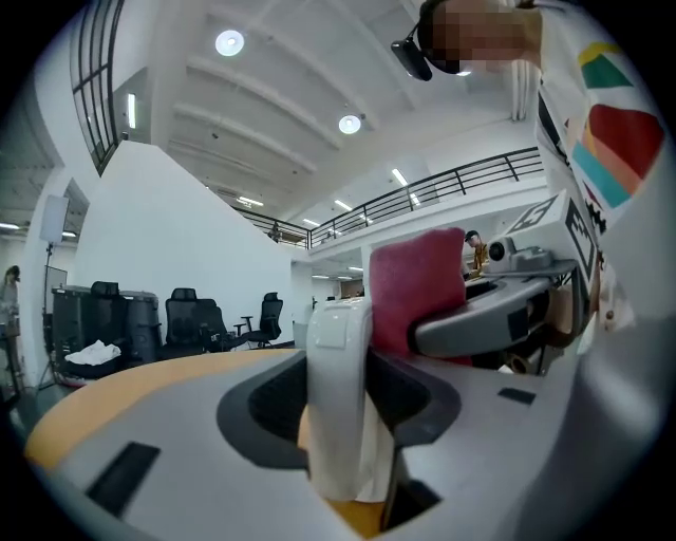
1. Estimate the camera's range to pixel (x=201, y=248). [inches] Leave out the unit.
85.7
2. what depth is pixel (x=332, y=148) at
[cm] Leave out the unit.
511.1
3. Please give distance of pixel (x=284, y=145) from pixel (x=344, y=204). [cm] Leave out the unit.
380.0
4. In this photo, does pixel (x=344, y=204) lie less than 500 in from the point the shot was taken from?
Yes.
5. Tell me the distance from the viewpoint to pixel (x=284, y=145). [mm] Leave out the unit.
4702
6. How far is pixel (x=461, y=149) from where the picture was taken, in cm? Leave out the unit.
305.3
